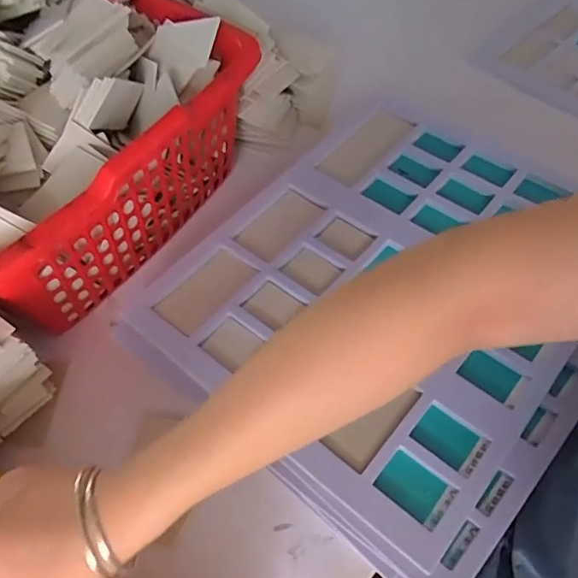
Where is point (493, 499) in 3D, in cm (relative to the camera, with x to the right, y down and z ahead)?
(16.4, 16.8, 40.9)

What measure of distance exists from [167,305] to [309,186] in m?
0.208

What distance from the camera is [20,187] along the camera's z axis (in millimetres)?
487

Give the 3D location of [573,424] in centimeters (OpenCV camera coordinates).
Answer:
(23.6, 11.2, 42.7)

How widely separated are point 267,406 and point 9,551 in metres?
0.146

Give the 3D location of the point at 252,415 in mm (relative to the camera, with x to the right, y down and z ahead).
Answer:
(-19, 67, 271)

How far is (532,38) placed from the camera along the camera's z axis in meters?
0.787

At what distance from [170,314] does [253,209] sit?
0.153 m

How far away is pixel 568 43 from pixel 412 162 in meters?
0.411

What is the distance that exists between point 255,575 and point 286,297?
0.247m

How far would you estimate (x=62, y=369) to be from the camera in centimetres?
52.9

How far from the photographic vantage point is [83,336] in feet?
1.813

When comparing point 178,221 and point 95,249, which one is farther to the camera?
point 178,221

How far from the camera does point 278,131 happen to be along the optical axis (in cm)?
67.7

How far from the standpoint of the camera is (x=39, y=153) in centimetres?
50.0

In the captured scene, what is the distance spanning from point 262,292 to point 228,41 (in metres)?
0.271

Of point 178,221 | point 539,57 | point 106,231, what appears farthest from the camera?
point 539,57

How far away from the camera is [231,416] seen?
10.65 inches

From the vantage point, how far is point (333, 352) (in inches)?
10.41

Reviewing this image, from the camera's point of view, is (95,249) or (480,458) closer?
(480,458)

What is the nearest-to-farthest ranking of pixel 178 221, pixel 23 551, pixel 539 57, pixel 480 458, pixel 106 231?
pixel 23 551 < pixel 480 458 < pixel 106 231 < pixel 178 221 < pixel 539 57

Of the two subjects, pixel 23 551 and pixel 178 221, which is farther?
pixel 178 221

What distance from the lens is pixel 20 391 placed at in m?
0.477
